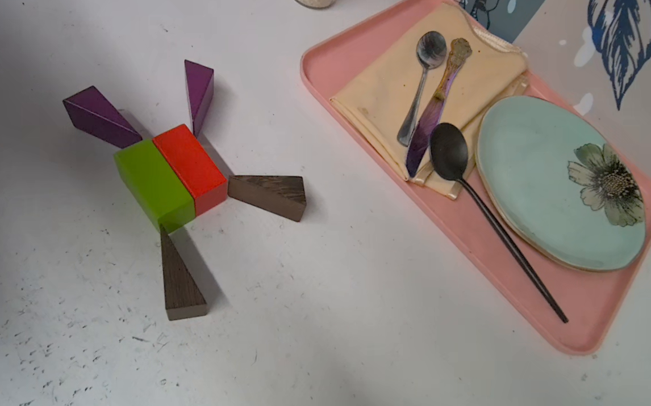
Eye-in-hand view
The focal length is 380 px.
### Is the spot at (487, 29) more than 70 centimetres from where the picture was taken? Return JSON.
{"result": false}

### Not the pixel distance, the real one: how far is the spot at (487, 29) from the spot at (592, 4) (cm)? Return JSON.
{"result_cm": 12}

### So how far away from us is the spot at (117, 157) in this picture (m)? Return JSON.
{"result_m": 0.28}

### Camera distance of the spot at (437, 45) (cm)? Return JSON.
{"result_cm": 47}

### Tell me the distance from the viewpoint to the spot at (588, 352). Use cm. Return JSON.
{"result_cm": 33}

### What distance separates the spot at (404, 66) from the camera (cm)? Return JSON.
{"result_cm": 45}

